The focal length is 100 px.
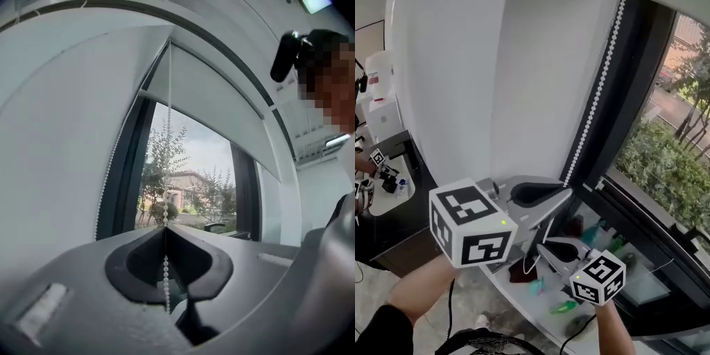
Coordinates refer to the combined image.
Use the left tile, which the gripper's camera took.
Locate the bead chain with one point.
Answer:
(168, 140)

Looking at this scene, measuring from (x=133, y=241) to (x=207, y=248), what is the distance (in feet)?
0.18

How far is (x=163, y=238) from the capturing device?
3.75 inches

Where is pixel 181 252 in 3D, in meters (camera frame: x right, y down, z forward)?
(0.005, 0.063, 0.078)

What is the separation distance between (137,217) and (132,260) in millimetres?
231

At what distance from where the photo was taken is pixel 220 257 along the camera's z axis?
0.05 metres

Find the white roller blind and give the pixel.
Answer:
[217,104]

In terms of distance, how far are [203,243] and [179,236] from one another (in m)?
0.02

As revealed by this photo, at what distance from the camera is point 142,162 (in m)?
0.30

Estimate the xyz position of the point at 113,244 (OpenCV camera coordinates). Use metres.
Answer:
(-0.046, 0.050, 0.060)

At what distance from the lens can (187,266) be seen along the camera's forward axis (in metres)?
0.07

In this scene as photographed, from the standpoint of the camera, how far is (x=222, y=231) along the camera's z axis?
18.54 inches

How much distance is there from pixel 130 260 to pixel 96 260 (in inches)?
0.85

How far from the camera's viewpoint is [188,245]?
0.07 m

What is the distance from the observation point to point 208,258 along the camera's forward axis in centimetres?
5.6

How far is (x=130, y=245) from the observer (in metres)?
0.06
